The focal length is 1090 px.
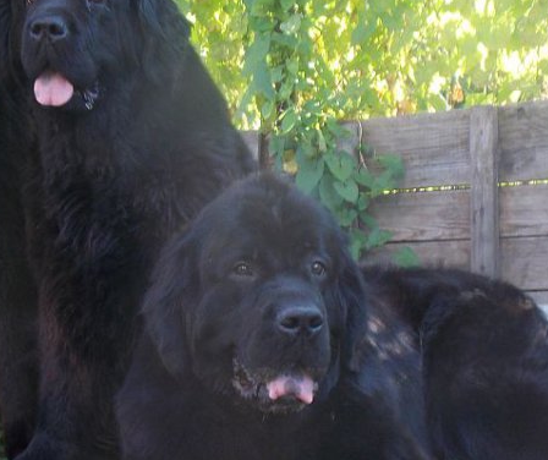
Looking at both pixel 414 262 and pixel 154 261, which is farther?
pixel 414 262

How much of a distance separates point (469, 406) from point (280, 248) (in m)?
0.99

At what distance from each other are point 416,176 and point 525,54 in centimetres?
86

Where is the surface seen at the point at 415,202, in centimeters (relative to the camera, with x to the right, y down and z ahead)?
(60, -12, 467)

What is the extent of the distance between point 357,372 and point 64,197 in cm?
94

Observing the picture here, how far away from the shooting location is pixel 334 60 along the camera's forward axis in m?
5.14

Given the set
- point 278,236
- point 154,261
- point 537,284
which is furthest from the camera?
point 537,284

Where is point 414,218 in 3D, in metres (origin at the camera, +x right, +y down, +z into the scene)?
(0.59, -0.05, 4.67)

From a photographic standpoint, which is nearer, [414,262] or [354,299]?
[354,299]

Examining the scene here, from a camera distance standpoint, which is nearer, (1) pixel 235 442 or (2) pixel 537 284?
(1) pixel 235 442

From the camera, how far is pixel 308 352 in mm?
2249

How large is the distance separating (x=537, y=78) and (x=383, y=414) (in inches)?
119

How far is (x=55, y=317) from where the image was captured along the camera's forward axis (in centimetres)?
290

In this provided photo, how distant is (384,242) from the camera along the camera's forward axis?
183 inches

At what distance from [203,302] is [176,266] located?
14 centimetres

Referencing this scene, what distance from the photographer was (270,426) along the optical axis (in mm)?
2432

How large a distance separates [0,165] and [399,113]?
2762 millimetres

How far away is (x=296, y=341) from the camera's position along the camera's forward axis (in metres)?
2.22

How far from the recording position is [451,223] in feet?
15.1

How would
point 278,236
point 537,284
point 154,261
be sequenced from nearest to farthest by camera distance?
point 278,236, point 154,261, point 537,284

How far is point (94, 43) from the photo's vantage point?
2785mm

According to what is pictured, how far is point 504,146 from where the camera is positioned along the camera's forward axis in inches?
176

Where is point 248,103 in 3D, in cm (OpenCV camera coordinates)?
(-11, -56, 487)
